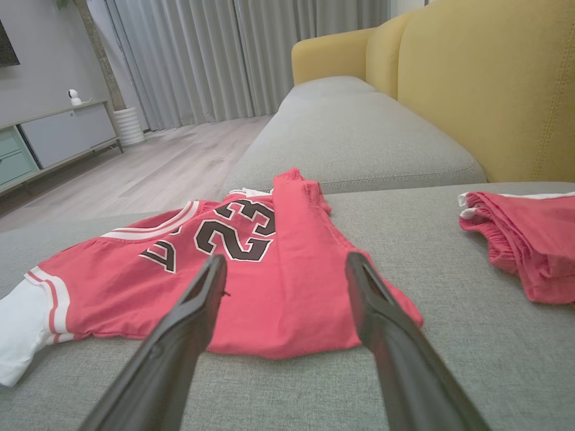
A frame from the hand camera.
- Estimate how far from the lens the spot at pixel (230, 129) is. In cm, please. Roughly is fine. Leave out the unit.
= 319
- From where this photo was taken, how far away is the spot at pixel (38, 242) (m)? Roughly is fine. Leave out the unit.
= 0.44
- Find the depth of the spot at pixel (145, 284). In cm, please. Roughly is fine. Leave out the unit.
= 27
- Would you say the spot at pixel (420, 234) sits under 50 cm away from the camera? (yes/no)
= yes
